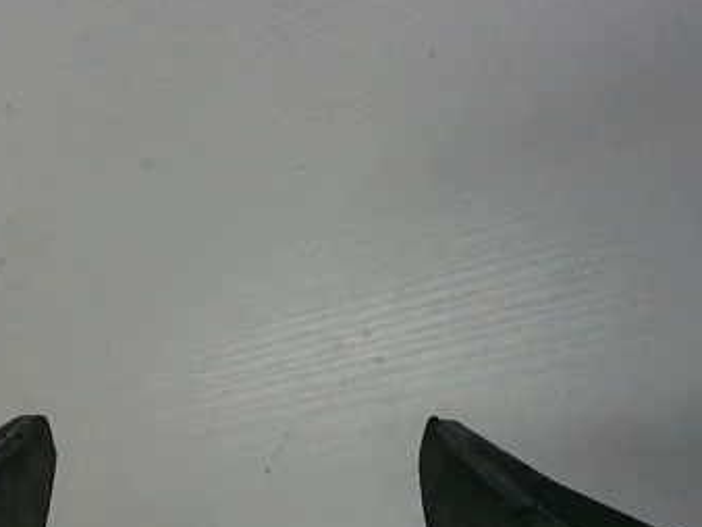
1. Of the two, the spot at (x=487, y=513) and the bare desk at (x=403, y=137), which is closest to the camera?
The spot at (x=487, y=513).
2. Of the two, the spot at (x=77, y=104) and the spot at (x=422, y=285), which is closest to the camera?
The spot at (x=422, y=285).
3. Quick one: depth of the spot at (x=316, y=5)?
33.2 centimeters.
